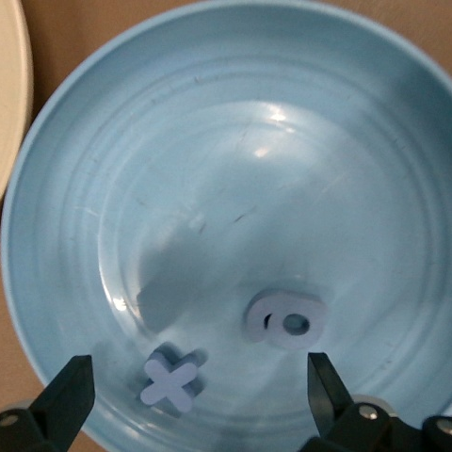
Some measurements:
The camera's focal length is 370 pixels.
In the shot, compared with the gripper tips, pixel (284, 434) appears lower.
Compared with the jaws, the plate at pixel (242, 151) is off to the right.
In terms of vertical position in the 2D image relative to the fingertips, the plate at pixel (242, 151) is further up.
